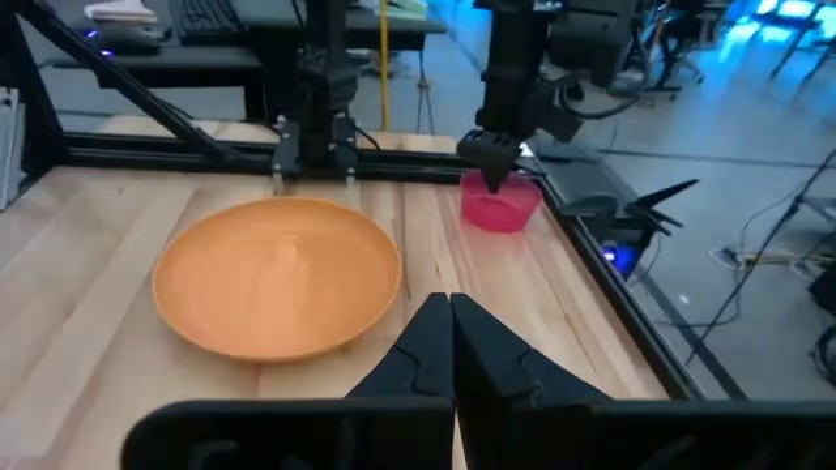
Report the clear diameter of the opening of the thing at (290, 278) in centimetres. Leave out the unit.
23.3
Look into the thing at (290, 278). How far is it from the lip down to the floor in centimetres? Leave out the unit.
2.5
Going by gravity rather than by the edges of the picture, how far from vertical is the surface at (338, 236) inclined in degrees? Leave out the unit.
68
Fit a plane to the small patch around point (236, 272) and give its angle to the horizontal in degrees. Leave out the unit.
3
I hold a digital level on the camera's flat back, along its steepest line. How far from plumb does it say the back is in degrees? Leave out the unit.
36
